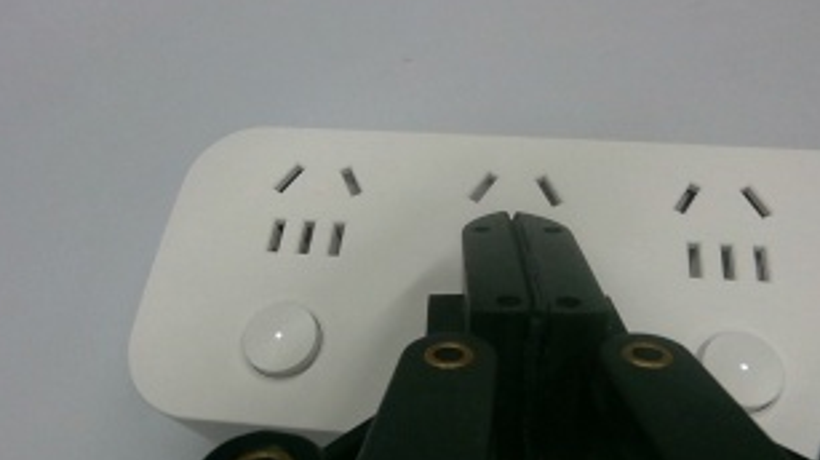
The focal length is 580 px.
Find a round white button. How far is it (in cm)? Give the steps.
Location: (281, 338)
Edges: (253, 369), (308, 314)
Apparent size = √((308 - 253)² + (369 - 314)²) = 78 px
Actual size ≈ 1.4 cm
Distance = focal length × actual size / apparent size = 580 × 1.4 / 78 = 10.4 cm
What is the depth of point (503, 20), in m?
0.187
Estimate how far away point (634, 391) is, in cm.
7.0
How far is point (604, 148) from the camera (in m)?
0.124
